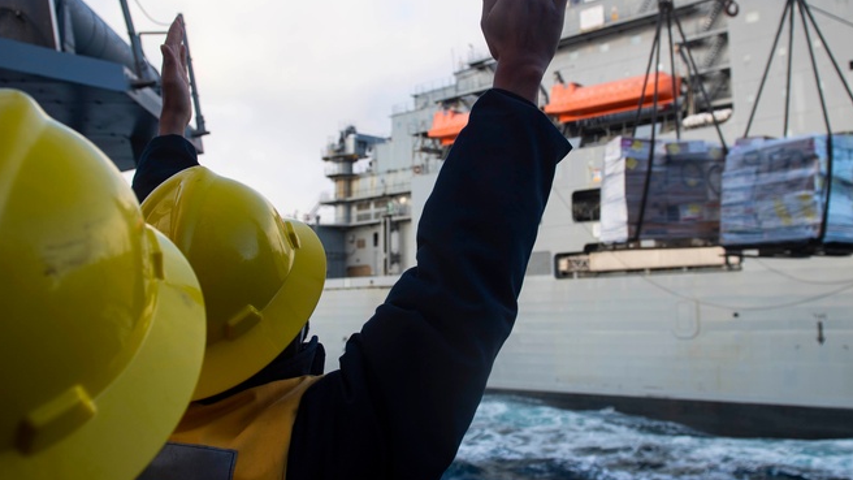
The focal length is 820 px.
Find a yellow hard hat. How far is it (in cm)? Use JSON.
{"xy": [239, 269], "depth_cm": 92.7}
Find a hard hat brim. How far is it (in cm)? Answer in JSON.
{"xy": [271, 324], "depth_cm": 93.7}
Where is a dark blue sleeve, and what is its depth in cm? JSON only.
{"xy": [419, 355], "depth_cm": 83.0}
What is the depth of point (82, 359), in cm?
72.2
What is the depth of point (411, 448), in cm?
81.9
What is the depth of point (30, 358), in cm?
70.4
